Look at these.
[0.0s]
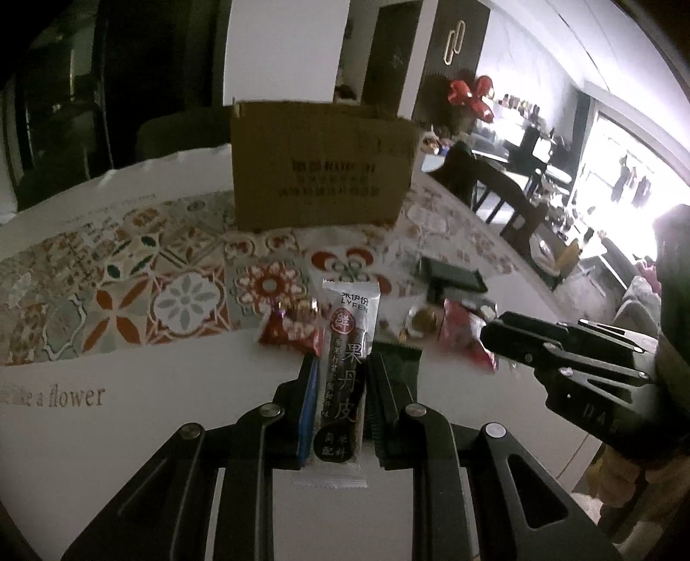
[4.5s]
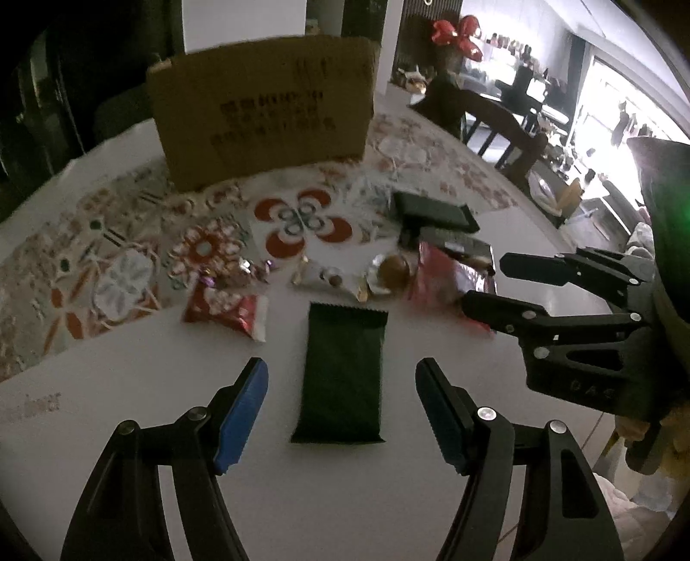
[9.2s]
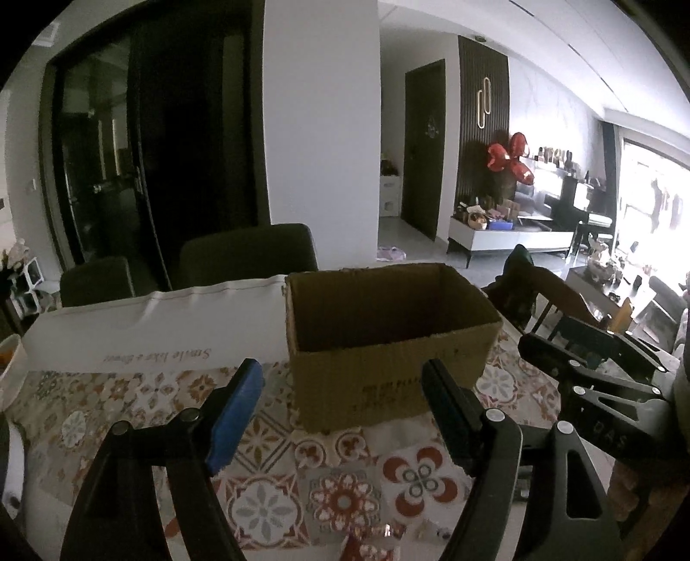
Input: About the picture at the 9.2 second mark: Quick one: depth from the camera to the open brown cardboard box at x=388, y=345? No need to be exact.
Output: It's about 9 in away.
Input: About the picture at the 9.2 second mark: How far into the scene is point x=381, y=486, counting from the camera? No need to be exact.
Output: Somewhere near 9 in.
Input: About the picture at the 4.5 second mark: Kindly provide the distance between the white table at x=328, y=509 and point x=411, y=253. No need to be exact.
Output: It's about 8 in.
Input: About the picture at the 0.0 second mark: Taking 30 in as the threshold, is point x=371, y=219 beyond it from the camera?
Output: No.
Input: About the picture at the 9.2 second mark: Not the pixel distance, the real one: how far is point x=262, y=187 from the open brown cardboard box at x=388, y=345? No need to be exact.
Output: Roughly 48 in in a straight line.
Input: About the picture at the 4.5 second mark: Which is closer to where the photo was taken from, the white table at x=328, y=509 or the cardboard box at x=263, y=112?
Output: It's the white table.
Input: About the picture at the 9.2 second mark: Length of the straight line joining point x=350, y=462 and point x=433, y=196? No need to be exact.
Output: Around 115 in.
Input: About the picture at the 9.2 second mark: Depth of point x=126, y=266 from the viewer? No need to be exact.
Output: Roughly 22 in.
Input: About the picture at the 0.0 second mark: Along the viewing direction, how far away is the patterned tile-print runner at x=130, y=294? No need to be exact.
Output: That's 9 in.
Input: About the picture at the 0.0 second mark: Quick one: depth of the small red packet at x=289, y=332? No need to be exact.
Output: Depth: 8 in.
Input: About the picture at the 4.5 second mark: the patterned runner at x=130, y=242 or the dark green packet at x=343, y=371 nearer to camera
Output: The dark green packet sits closer.
